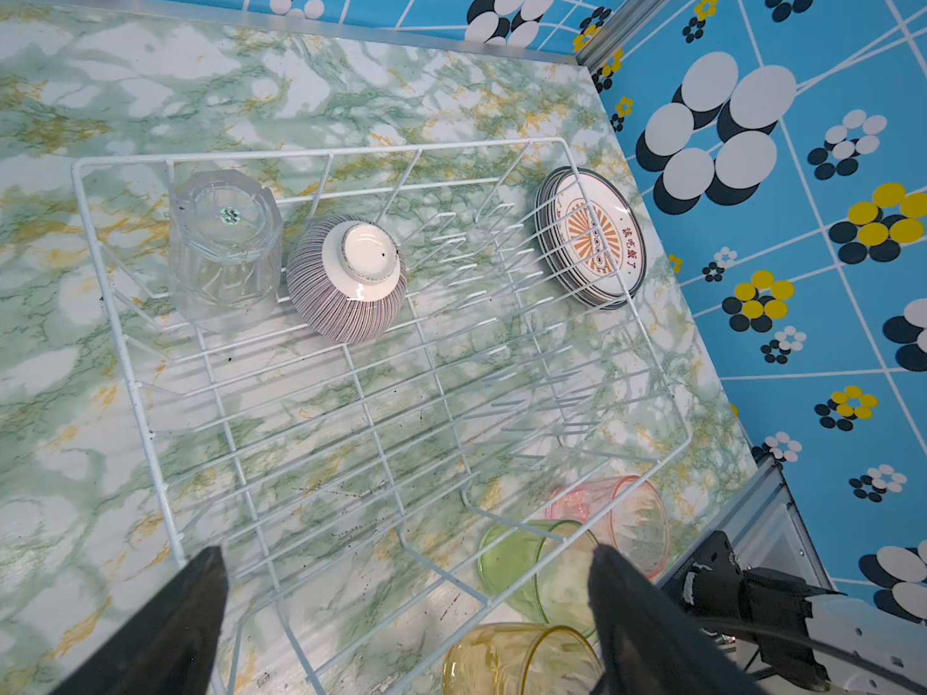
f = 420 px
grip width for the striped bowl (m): 0.102
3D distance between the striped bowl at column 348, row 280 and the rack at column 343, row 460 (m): 0.152
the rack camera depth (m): 0.379
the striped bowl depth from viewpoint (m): 0.344
